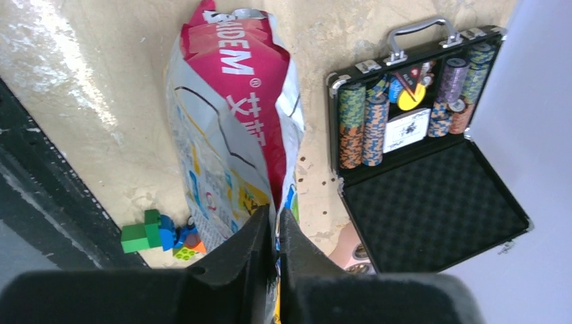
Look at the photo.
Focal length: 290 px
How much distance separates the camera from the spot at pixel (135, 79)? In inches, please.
Around 13.3 in.

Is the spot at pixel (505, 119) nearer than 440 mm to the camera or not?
No.

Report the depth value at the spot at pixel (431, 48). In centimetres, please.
It's roughly 42.9 cm from the lens.

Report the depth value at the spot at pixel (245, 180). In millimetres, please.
Roughly 161 mm from the viewpoint.

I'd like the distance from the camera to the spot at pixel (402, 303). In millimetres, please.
That's 32 mm.

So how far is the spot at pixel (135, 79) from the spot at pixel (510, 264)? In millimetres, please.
809 mm or so.

